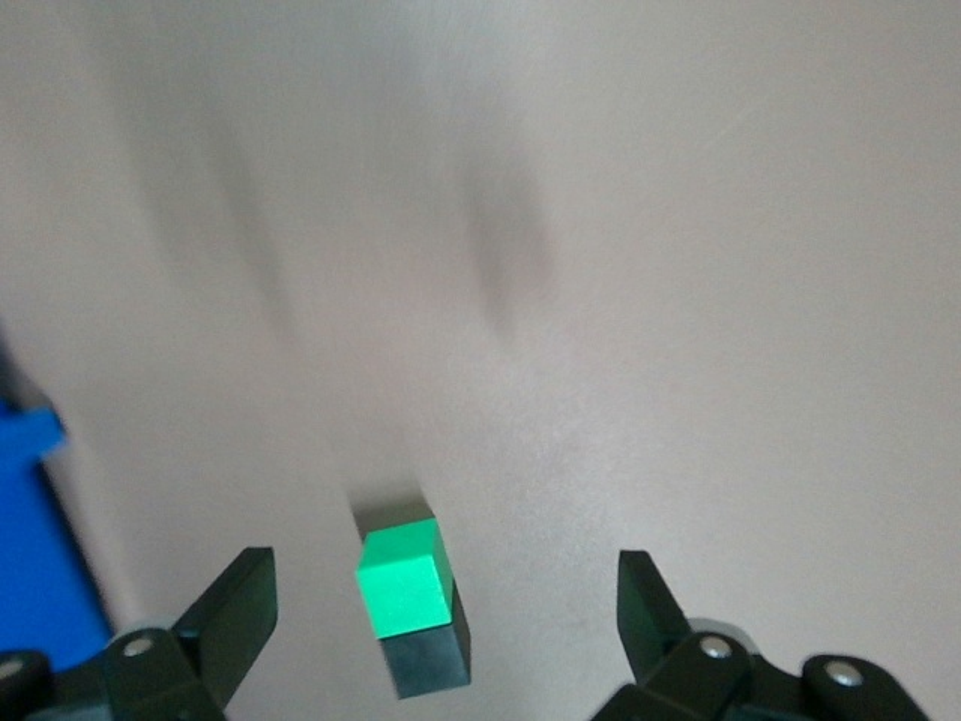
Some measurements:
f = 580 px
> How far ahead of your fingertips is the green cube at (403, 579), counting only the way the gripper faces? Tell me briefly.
Close to 2.8 in.
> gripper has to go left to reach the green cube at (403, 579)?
Yes
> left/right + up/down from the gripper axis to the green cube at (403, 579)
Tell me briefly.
You'd move 0.9 in to the left and 1.2 in down.
